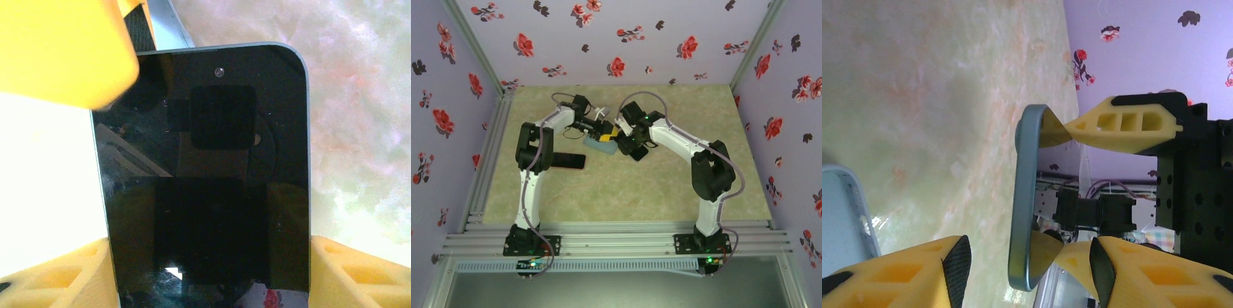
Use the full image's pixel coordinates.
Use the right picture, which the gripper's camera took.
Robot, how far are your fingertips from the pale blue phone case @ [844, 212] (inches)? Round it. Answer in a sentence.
That's about 4in.
